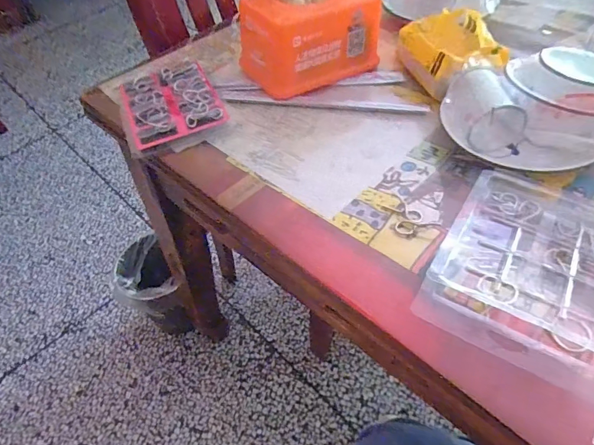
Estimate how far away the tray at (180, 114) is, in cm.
51.3
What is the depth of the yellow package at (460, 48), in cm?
48.8
